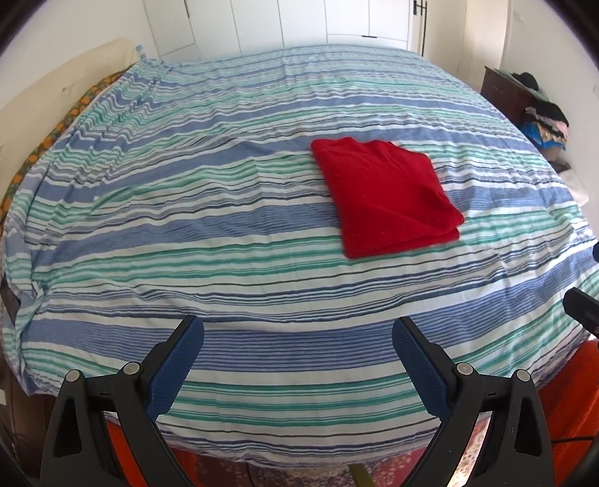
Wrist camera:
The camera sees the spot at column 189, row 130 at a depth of 55.9 centimeters.
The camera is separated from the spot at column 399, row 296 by 25.6 centimeters.
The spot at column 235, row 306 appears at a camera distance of 27.4 centimeters.
